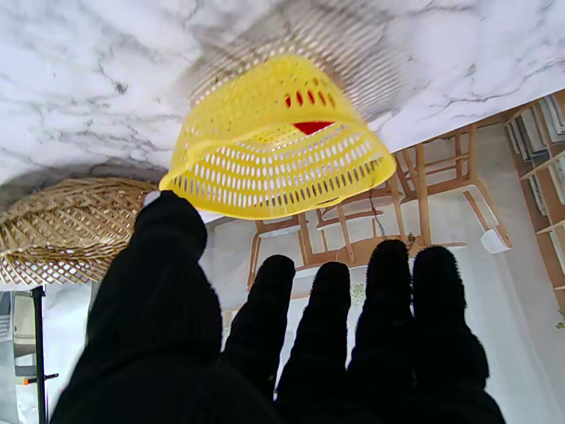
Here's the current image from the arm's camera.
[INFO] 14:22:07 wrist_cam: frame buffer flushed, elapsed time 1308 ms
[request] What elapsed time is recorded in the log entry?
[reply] 1308 ms
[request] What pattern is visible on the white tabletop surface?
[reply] Grey marble-like veining
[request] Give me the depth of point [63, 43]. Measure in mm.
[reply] 194
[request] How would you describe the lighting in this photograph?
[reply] The scene is brightly lit, while the black fingers in the foreground appear very dark.
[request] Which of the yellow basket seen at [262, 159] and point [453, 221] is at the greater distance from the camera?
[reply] point [453, 221]
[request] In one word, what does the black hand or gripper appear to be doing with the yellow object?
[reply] Grasping
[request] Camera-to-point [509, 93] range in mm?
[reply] 306
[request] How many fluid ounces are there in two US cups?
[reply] There are 16 US fluid ounces in two US cups.
